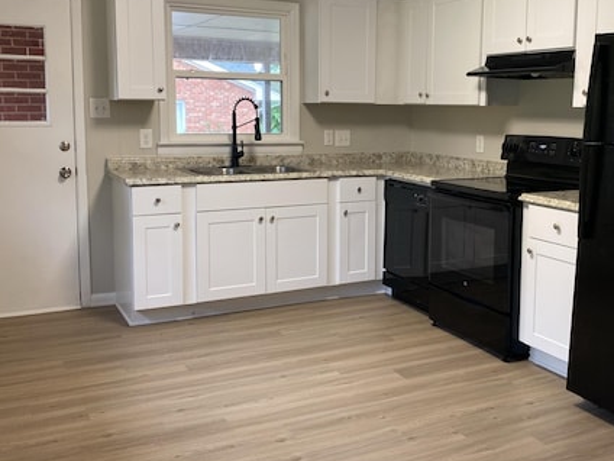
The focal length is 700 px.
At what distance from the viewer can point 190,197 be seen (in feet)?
13.5

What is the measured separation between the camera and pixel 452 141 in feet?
16.0

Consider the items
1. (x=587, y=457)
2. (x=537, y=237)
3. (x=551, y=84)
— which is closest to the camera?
(x=587, y=457)

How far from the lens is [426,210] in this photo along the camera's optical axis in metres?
4.21

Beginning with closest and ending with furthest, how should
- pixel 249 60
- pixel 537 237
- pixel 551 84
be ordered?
pixel 537 237
pixel 551 84
pixel 249 60

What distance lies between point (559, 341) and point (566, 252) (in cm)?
43

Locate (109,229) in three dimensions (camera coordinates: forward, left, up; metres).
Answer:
(4.54, 1.25, 0.01)

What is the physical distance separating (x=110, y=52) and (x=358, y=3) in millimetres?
1668

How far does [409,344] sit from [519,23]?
1.88m

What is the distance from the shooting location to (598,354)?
2.80 meters

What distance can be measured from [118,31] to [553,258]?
275cm

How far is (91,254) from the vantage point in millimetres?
4520

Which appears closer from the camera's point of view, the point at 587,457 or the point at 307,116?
the point at 587,457

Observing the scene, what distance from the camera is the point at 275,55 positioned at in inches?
191

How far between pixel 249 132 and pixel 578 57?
7.55 ft

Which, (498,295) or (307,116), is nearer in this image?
(498,295)

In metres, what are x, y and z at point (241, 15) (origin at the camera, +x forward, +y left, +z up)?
(4.70, 0.44, 1.45)

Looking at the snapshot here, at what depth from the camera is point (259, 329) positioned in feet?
13.5

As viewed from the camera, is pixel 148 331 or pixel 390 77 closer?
pixel 148 331

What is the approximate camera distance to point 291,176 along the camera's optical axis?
434 centimetres

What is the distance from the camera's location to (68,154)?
4.36 metres

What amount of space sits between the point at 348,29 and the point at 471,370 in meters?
2.48

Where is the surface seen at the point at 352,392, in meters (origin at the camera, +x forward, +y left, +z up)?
(3.20, -0.21, -0.73)
